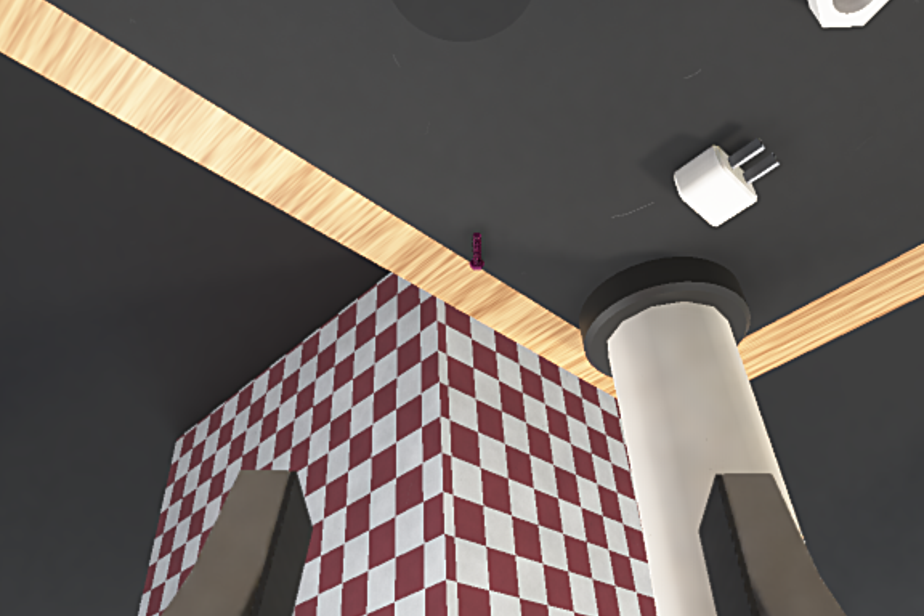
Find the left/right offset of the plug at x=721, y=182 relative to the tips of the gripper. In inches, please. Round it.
I'd say 4 inches right.
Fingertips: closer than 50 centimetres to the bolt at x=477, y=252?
Yes.
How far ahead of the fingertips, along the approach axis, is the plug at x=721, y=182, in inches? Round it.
Estimated 8 inches.
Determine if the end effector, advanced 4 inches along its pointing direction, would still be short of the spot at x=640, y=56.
Yes.
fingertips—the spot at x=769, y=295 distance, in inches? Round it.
13 inches, roughly.
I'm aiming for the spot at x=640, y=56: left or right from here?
The spot at x=640, y=56? right.
